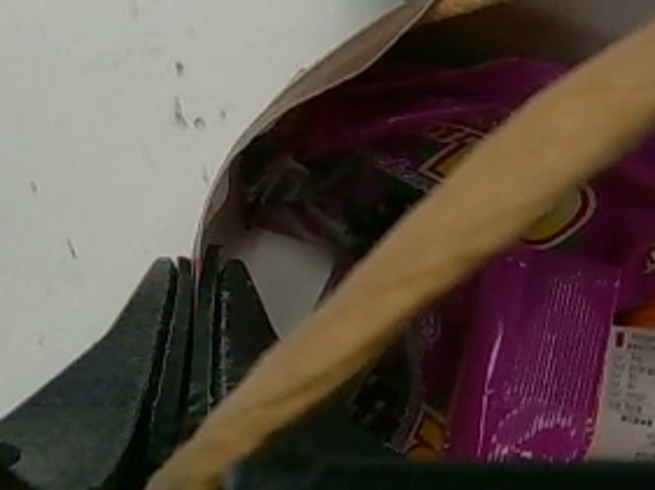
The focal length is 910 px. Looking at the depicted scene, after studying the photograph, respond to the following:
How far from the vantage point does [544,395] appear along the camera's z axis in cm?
27.3

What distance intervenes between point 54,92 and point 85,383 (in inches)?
18.03

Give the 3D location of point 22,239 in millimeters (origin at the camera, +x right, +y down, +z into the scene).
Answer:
(-172, -3, 500)

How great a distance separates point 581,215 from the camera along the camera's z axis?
28.2 centimetres

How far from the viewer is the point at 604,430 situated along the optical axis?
297 millimetres

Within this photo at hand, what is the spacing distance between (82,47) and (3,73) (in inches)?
2.18

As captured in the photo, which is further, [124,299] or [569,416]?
[124,299]

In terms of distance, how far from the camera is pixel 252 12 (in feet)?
1.640

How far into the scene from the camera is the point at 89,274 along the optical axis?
0.482m

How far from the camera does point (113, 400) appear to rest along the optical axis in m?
0.091

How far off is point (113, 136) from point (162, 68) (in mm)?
47

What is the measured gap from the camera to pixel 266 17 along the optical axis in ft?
1.628

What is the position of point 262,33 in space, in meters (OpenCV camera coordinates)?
(-0.036, -0.117, 0.494)

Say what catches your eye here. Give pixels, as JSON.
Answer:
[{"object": "handle strip", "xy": [581, 103]}]

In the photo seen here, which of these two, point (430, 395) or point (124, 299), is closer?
point (430, 395)

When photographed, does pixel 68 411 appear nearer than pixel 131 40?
Yes

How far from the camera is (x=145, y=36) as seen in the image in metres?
0.515

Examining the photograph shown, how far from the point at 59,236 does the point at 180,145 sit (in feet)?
0.277
